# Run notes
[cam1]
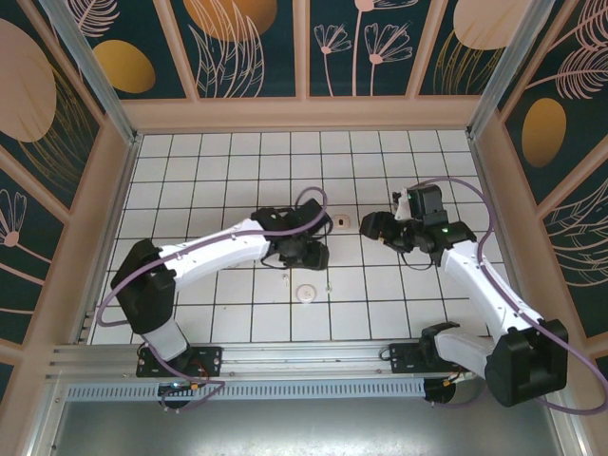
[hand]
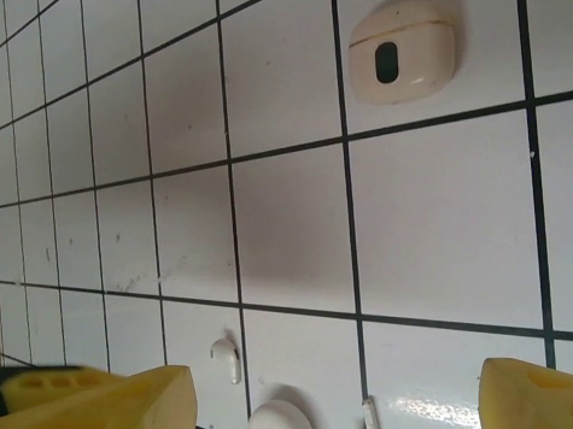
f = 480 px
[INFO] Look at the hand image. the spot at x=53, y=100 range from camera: 52.5 centimetres
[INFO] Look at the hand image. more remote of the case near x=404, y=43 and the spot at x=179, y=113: The spot at x=179, y=113
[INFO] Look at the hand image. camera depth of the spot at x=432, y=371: 23.5 centimetres
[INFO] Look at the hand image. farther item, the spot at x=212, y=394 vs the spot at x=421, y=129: The spot at x=212, y=394
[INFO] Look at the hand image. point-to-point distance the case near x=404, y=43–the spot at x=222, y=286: 21.1 centimetres
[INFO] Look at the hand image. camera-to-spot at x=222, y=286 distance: 34.6 centimetres
